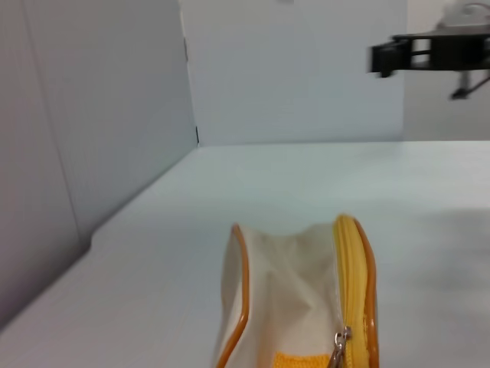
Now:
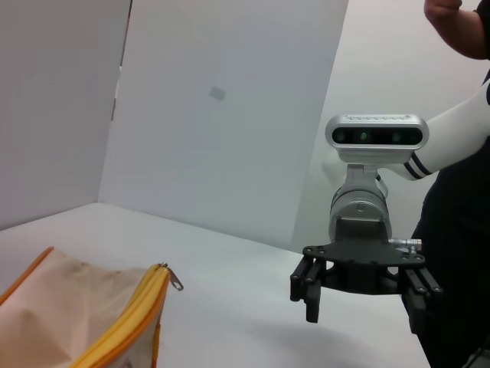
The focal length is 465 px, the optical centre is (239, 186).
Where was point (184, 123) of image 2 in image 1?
[258, 42]
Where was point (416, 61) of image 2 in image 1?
out of view
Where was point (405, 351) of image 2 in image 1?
out of view
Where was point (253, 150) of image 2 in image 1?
[339, 47]
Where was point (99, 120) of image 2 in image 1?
[176, 67]
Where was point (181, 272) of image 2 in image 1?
[308, 195]
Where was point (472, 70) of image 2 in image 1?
out of view
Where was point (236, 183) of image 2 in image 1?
[329, 88]
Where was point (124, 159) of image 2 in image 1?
[211, 98]
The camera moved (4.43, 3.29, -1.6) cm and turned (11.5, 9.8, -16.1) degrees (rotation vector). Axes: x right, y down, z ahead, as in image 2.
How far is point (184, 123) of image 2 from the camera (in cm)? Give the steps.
In image 1: (258, 42)
Lens distortion: small
Without the rotation = (258, 42) rotated by (-11.5, -9.8, 16.1) degrees = (205, 138)
Parallax in x = 205 - 184 = 21 px
Pixels from centre = 205 - 239 = -34 px
Depth = (focal length * move right - pixels from centre * move ahead) / parallax = (465 * 4.43 - (-34) * (-1.6)) / 21 = (2059.95 - 54.4) / 21 = 2005.55 / 21 = 95.5 cm
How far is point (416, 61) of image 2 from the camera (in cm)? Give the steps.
In image 1: out of view, so can't triangulate
Estimated depth ≈ 149.4 cm
